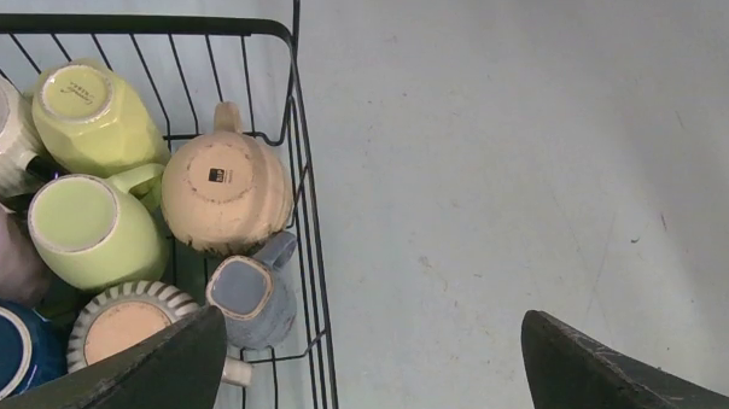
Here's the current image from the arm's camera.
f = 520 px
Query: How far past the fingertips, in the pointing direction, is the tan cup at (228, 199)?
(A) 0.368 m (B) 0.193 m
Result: B
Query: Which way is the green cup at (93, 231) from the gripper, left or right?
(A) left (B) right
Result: A
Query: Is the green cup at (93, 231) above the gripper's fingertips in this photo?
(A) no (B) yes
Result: B
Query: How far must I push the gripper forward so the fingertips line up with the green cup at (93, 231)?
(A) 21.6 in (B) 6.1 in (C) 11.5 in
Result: B
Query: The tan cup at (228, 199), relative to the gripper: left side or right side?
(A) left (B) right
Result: A
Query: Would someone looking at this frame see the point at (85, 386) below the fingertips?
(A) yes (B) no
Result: A
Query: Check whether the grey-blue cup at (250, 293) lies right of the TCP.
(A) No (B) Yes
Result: A
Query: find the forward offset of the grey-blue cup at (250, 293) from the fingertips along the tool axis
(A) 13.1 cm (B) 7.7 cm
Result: A
